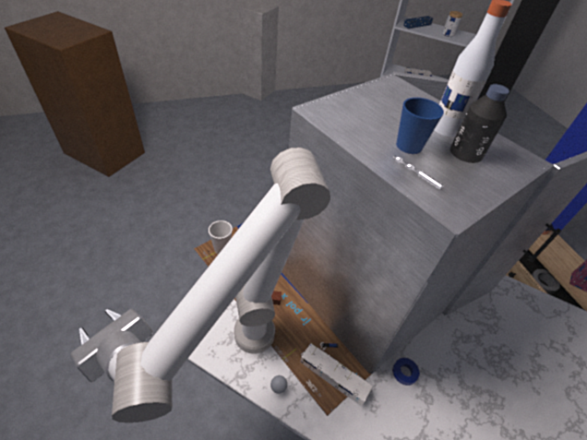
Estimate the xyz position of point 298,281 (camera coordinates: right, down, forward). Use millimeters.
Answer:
(15, 183, 1096)

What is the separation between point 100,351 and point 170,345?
6.86 inches

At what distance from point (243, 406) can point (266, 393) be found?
0.967 m

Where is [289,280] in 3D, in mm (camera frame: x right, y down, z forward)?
(-13, 189, 1150)

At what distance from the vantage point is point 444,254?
59.3 centimetres

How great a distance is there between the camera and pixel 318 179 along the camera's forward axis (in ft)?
1.946

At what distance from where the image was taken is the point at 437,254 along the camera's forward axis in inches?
23.67

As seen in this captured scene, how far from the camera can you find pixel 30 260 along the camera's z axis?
2217mm

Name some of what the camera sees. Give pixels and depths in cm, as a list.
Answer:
- cup (415, 125): 63.3 cm
- ball (279, 384): 90.3 cm
- bottle (480, 125): 62.6 cm
- box (336, 374): 93.0 cm

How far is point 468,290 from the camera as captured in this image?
101.8 centimetres

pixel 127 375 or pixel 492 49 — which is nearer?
pixel 127 375

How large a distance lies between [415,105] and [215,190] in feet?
7.271

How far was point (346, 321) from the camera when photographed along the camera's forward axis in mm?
955

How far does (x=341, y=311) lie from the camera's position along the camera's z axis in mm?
956

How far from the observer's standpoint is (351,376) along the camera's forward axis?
93.0 centimetres

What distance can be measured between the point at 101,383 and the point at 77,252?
870 mm

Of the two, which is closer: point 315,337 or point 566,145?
point 315,337

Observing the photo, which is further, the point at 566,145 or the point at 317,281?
the point at 566,145
